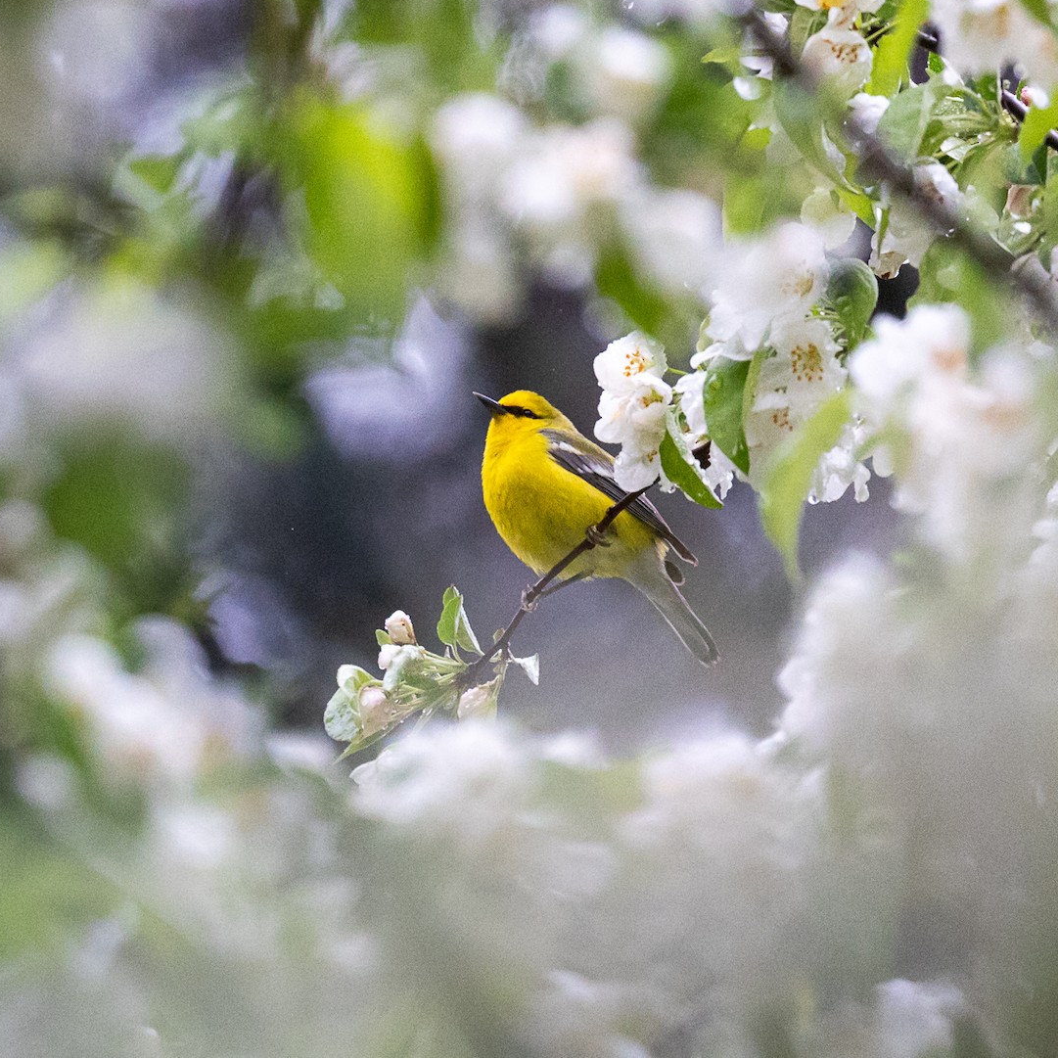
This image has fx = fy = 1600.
What's the distance from my viewpoint to the twig at (554, 572)? No need to be exact.
=> ~521 mm
